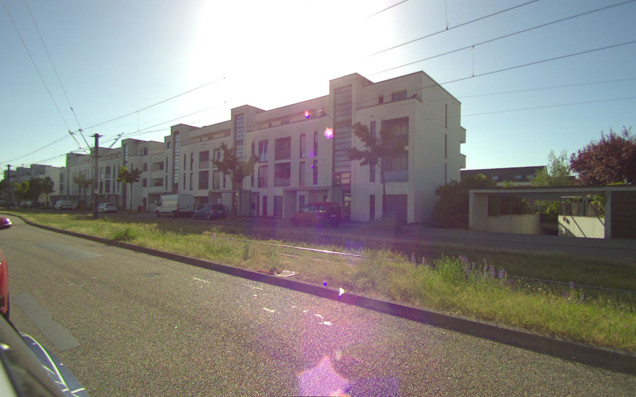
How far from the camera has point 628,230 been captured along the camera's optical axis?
624 inches

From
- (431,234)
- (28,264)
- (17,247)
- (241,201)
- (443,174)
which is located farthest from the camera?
(241,201)

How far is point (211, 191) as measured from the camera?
145ft

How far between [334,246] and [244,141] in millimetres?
30366

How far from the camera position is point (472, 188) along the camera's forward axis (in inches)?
981

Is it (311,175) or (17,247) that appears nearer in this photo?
(17,247)

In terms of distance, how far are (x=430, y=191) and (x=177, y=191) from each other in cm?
3715

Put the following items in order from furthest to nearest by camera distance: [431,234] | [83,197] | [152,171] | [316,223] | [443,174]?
1. [83,197]
2. [152,171]
3. [443,174]
4. [316,223]
5. [431,234]

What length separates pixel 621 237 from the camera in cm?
1601

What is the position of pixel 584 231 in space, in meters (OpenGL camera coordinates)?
(19.68, -2.38, -23.95)

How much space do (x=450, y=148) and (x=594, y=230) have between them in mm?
13507

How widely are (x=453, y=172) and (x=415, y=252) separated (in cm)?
2629

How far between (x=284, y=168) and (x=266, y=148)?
4464mm

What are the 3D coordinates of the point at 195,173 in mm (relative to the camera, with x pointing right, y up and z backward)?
(-16650, 3287, -46957)

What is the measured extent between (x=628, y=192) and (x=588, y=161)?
10855 mm

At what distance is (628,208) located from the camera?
15866mm

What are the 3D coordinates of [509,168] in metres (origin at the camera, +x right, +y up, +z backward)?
(40.39, 5.80, -67.94)

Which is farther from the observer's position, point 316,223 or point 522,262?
point 316,223

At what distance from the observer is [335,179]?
3125 cm

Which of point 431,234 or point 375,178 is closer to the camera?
point 431,234

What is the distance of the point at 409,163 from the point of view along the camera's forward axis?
2634 cm

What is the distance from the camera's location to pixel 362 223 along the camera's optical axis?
2638 cm

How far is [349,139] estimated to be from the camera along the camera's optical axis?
30.5 meters
